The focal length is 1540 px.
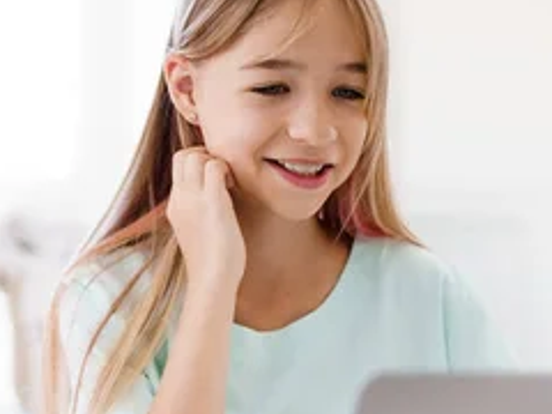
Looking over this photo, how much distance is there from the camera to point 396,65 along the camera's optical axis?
2.99 metres

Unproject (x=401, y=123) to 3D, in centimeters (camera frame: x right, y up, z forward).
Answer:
(24, 16, 298)

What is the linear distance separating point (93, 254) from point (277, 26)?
263mm

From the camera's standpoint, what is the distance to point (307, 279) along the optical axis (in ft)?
4.77

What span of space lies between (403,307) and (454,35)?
1643mm

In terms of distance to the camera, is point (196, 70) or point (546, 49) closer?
point (196, 70)

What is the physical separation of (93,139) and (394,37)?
2.81 ft

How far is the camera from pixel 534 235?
3.05 metres

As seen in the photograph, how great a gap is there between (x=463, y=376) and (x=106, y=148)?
9.65ft

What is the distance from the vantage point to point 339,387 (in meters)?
1.38

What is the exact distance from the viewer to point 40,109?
11.5 ft

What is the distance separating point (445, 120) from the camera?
118 inches

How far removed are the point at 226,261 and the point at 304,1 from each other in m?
0.24

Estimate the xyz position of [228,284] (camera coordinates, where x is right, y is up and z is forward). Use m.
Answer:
(-0.04, -0.06, 1.25)

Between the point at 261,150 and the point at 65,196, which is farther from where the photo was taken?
the point at 65,196

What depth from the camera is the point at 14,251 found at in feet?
10.1

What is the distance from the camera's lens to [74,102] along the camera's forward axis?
3.53m

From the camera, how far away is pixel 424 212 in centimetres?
299

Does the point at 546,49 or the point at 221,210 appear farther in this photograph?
the point at 546,49

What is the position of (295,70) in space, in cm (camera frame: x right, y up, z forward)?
(2, 12, 132)

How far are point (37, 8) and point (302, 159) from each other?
2294mm
